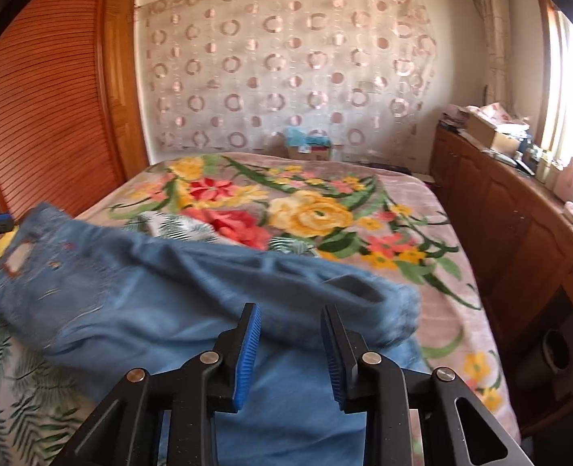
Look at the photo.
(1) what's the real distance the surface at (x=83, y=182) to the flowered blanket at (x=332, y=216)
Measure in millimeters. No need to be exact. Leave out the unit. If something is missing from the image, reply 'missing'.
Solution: 1078
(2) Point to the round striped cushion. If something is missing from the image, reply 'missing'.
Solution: missing
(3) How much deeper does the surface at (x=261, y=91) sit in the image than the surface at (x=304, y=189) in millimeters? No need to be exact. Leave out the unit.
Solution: 574
